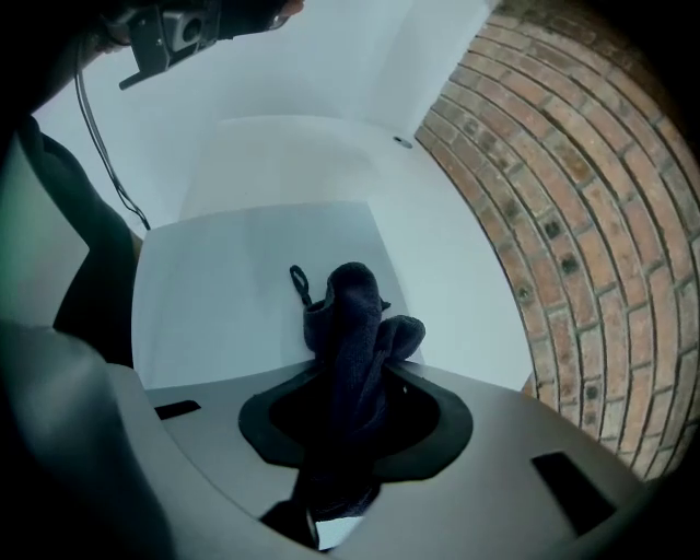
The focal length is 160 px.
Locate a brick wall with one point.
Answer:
(568,218)

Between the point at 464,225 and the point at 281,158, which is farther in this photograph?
the point at 464,225

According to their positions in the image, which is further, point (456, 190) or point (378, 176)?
point (456, 190)

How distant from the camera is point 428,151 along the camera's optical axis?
0.437 metres

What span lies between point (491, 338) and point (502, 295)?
118 mm

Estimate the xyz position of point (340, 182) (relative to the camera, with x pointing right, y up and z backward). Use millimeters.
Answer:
(-24, 166, -258)

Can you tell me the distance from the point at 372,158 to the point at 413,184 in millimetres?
110

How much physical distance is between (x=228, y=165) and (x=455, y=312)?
1.468 ft

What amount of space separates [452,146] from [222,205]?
22.54 inches

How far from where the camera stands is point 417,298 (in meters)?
0.216

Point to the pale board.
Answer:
(241,294)

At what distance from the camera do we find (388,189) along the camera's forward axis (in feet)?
0.945

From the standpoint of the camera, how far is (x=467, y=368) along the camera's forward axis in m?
0.201

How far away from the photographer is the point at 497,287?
0.293m

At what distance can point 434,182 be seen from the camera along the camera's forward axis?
0.363 m

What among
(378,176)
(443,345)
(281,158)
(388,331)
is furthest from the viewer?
(378,176)

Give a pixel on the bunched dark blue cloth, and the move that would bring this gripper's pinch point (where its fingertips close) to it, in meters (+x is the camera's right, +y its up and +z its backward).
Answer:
[353,323], offset (0.006, 0.027, 0.010)

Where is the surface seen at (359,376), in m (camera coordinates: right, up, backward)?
(0.003, -0.055, -0.086)

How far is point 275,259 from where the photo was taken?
0.125 metres

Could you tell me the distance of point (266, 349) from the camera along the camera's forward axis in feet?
0.331
